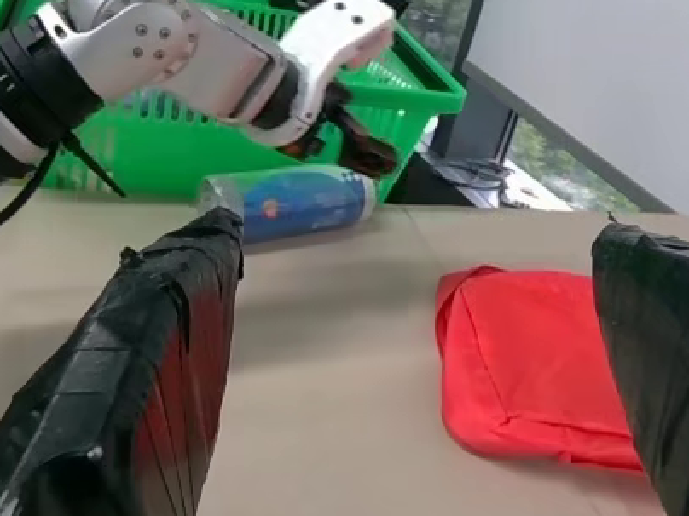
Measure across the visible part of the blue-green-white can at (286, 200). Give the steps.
True size ≈ 5.6 cm
Opposite edges: (283, 169), (290, 237)
Size in pixels = √((290 - 283)² + (237 - 169)²) = 68 px
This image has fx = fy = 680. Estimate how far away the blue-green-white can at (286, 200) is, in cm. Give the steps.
Distance = focal length · true size / size in pixels = 680 · 5.6 / 68 = 56.0 cm
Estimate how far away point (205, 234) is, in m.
0.093
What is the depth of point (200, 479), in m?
0.080
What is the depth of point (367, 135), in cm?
50.8
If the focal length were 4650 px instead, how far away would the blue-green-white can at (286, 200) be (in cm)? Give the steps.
Distance = focal length · true size / size in pixels = 4650 · 5.6 / 68 = 382.9 cm
